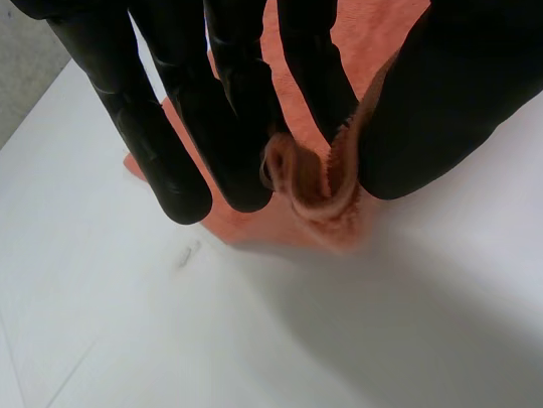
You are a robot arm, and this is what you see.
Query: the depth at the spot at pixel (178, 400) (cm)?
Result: That's 24.7 cm.
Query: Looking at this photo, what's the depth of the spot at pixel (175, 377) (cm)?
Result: I'd estimate 25.5 cm.
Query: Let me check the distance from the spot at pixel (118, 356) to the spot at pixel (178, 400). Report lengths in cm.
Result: They're about 6.6 cm apart.
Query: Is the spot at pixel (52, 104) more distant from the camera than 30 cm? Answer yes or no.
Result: Yes.
